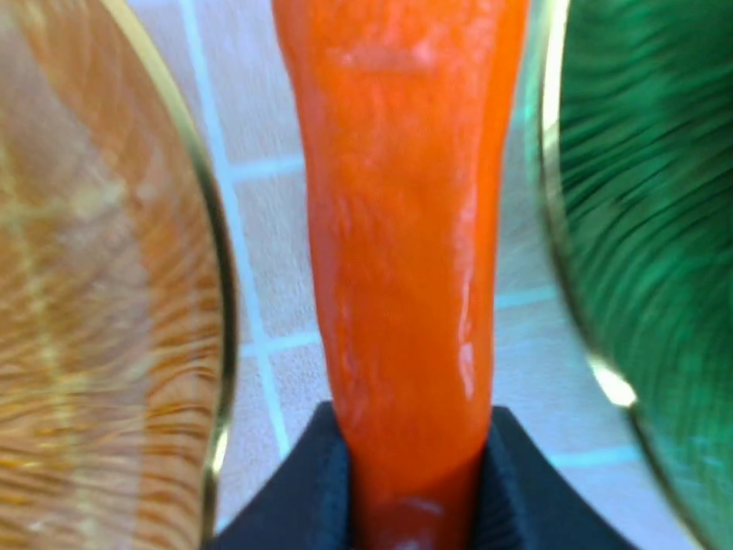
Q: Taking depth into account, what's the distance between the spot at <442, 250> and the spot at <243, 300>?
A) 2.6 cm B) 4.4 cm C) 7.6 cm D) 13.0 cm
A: C) 7.6 cm
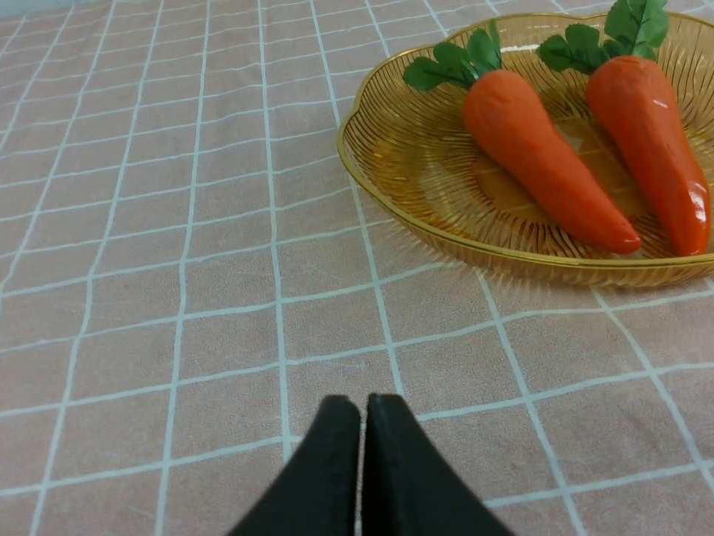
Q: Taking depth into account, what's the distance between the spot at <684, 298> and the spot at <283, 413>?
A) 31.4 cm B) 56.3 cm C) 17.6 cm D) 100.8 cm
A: C) 17.6 cm
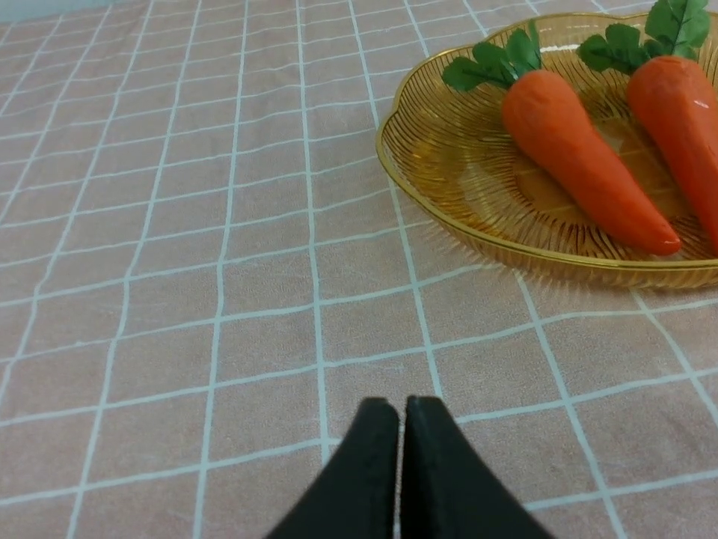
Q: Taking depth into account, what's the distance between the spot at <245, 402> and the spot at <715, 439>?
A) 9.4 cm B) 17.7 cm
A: B) 17.7 cm
